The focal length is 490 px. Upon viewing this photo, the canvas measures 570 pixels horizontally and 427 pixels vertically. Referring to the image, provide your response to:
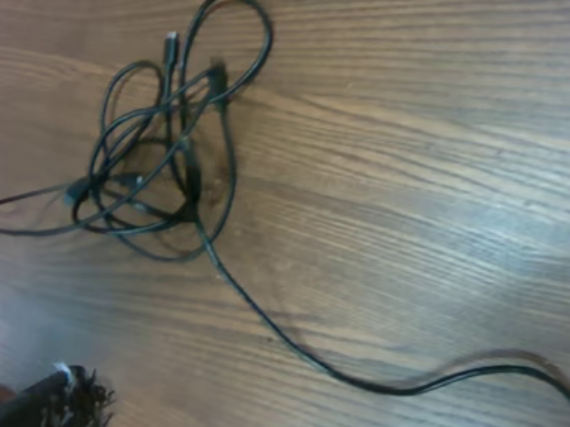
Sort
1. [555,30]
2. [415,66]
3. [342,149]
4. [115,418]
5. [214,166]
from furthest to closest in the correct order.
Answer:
[115,418], [214,166], [342,149], [415,66], [555,30]

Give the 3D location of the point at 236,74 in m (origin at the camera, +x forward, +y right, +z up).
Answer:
(0.423, -0.039, 0.118)

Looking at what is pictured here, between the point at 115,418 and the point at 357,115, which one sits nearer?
the point at 357,115

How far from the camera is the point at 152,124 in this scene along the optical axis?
46.5 cm

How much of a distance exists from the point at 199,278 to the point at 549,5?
33.9cm

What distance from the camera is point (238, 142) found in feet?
1.371

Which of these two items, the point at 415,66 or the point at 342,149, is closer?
the point at 415,66

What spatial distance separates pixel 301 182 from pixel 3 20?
0.421 meters

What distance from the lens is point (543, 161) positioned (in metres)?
0.299

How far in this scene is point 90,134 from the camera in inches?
19.83

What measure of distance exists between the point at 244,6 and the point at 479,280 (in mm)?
296

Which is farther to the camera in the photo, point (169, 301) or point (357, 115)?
point (169, 301)

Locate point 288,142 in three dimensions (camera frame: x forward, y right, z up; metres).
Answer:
(0.394, 0.004, 0.057)

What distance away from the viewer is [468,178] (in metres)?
0.322

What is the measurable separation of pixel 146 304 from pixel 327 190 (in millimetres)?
203

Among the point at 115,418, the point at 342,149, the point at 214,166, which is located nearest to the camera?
the point at 342,149

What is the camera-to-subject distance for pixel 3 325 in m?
0.554

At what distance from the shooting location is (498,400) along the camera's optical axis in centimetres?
30.4

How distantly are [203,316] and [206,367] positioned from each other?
4.3cm

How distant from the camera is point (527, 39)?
30.8cm

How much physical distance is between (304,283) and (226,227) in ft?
0.282

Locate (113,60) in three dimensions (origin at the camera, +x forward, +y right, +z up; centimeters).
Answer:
(49.5, -16.2, 14.7)

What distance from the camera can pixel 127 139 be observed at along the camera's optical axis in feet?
1.573
